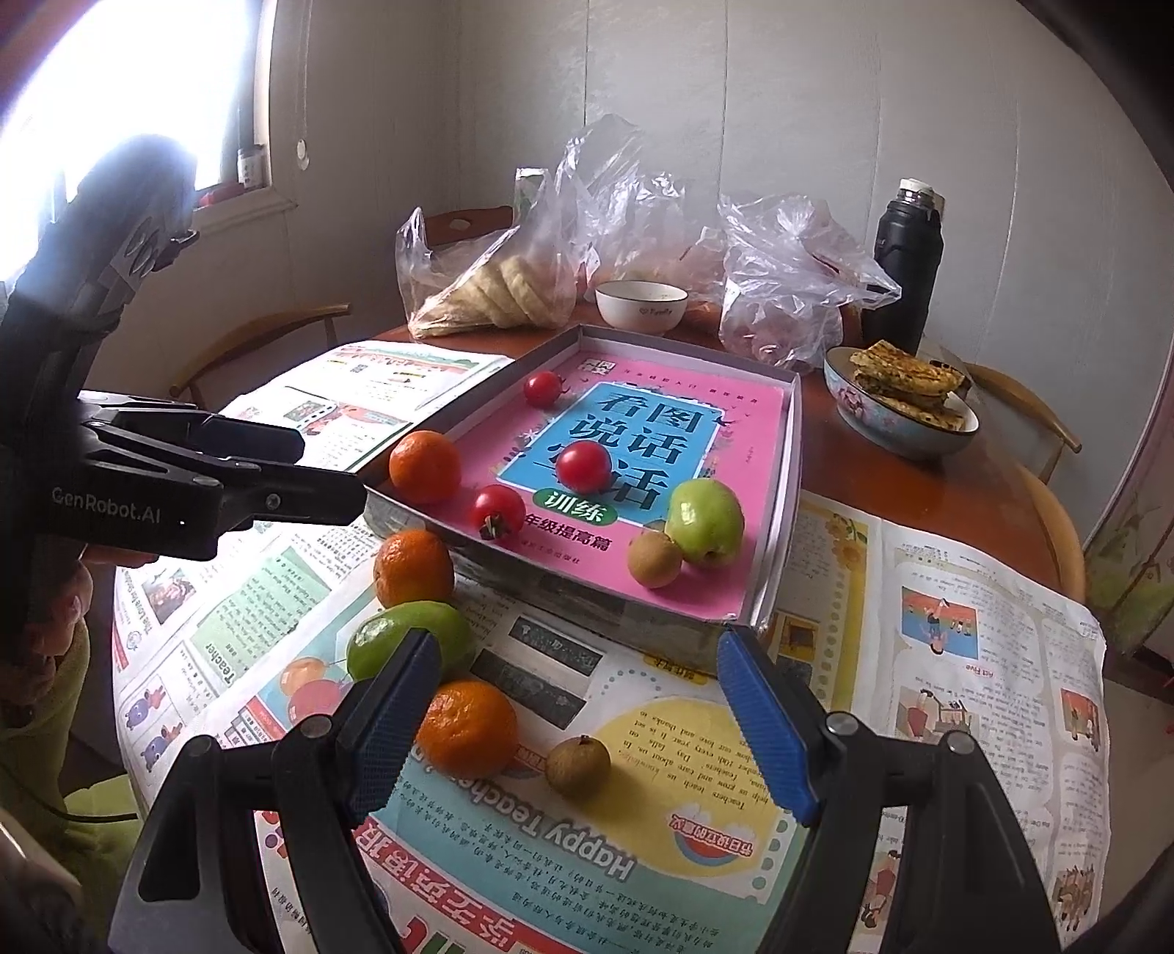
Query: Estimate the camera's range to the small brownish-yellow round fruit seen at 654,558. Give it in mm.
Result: Roughly 199 mm
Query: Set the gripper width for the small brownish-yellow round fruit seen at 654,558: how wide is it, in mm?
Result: Roughly 24 mm
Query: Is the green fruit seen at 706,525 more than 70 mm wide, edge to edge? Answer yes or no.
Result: No
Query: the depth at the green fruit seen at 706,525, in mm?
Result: Roughly 200 mm
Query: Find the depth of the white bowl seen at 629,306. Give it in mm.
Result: Roughly 469 mm
